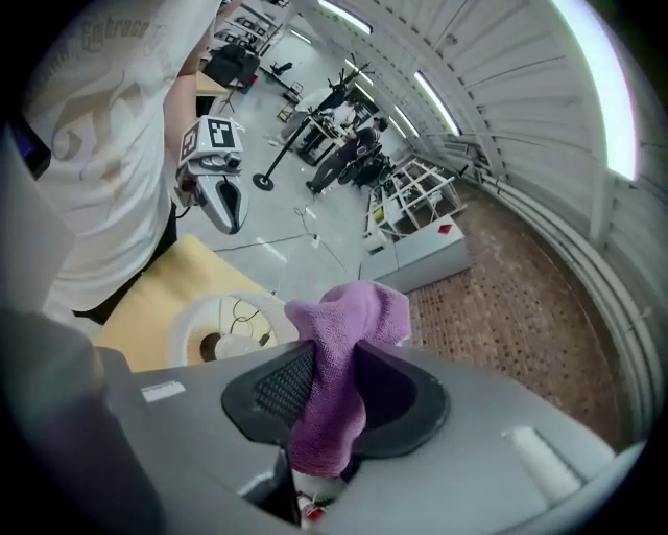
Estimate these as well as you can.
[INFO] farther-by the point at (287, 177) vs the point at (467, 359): 3.6 feet
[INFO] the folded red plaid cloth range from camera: not visible
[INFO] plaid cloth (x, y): not found
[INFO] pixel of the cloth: (339, 365)
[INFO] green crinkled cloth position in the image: no green crinkled cloth in this image
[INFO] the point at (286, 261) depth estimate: 5.1 feet
